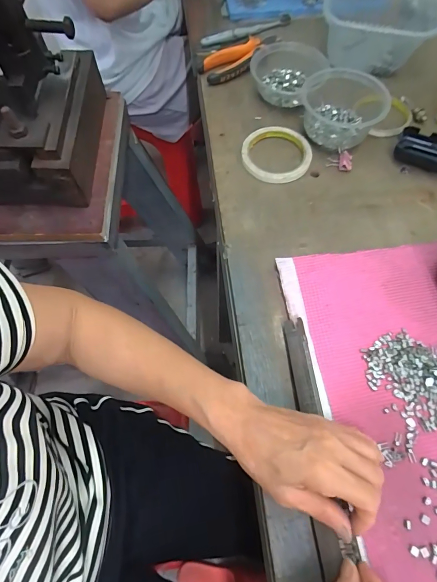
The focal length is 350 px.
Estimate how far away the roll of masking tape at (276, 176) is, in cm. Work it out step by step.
Edges: (241, 155), (312, 155)
Actual span ≈ 10.1 cm
Span in pixels = 312 − 241 = 71 px
Distance = focal length × actual span / span in pixels = 350 × 10.1 / 71 = 49.8 cm
